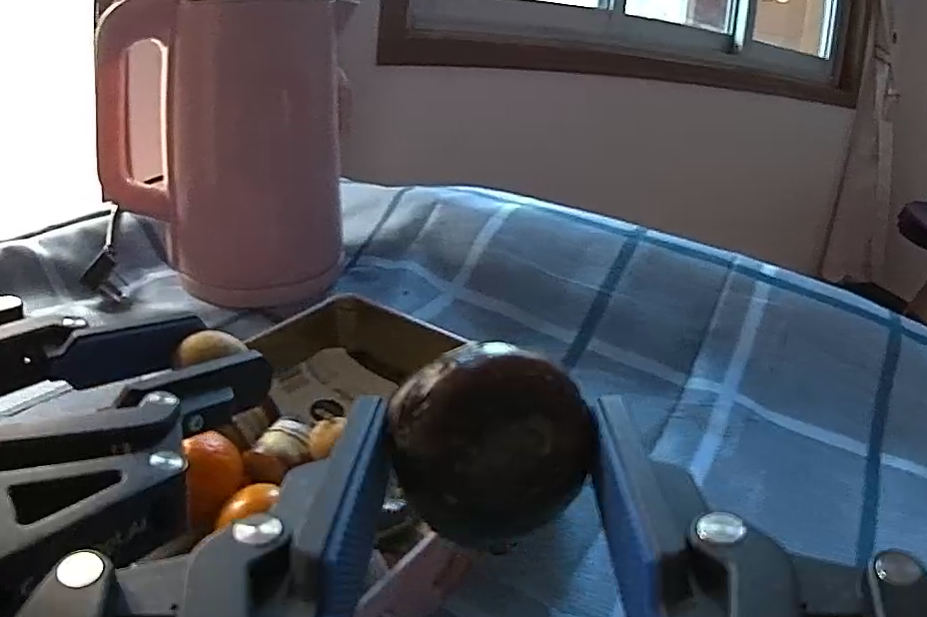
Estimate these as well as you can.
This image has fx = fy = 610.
Query: Judging from the image, how far is the dark brown round fruit at [493, 433] from the pink jug at [250, 195], in millimeters? Number only.
Result: 347
Query: To pick up the dark brown round fruit at [493, 433], how wide is it across, in millimeters? Number only.
Result: 38
